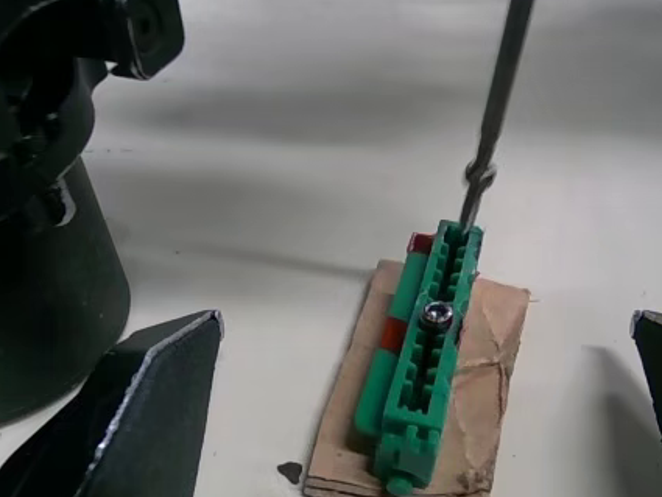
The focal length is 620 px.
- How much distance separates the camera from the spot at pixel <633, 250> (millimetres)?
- approximately 125 millimetres
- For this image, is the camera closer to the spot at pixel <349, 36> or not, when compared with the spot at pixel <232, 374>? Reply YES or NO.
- NO
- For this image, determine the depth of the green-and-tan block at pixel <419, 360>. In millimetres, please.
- approximately 94 millimetres
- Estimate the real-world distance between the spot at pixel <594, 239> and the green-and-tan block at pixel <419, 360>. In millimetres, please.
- approximately 58 millimetres
